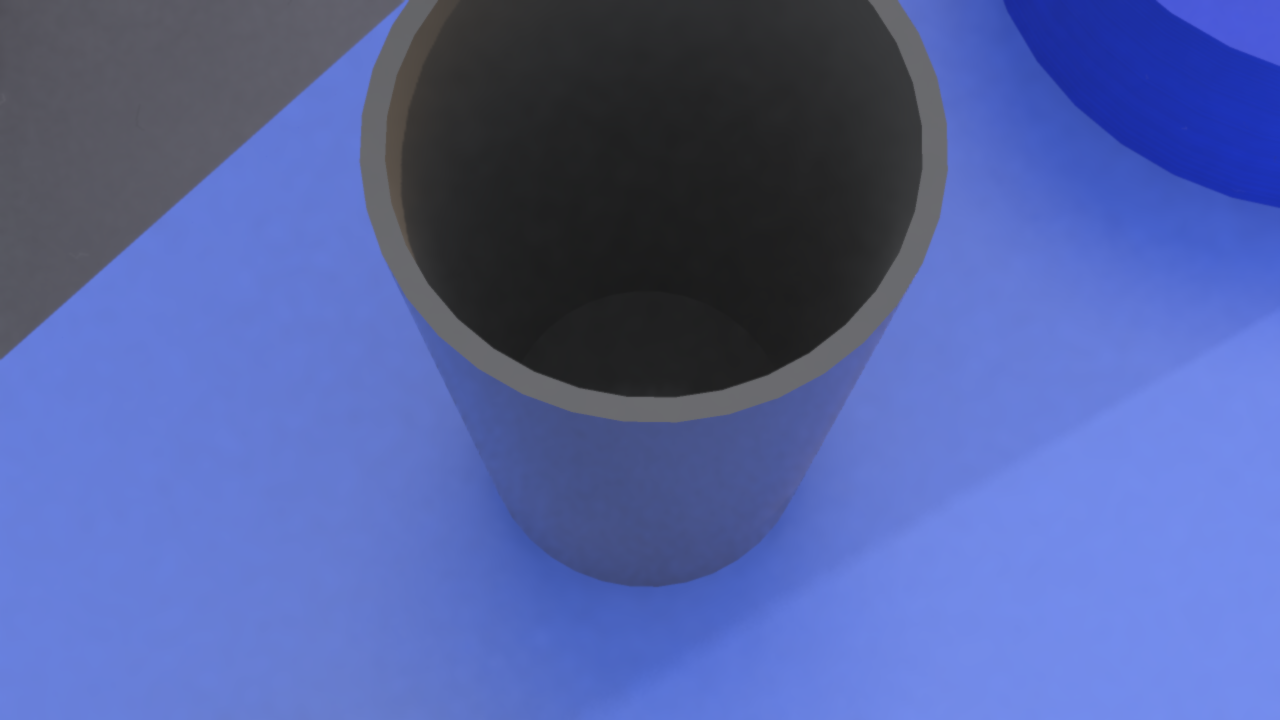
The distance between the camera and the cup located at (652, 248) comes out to 47 centimetres.
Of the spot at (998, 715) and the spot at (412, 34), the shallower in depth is the spot at (412, 34).
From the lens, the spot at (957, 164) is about 49 centimetres away.
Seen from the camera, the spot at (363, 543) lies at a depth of 47 centimetres.
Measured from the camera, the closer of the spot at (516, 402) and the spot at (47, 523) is the spot at (516, 402).
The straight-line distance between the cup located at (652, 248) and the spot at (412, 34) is 10 centimetres.
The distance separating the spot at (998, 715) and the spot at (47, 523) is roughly 15 centimetres.
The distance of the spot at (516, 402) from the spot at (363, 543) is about 11 centimetres.
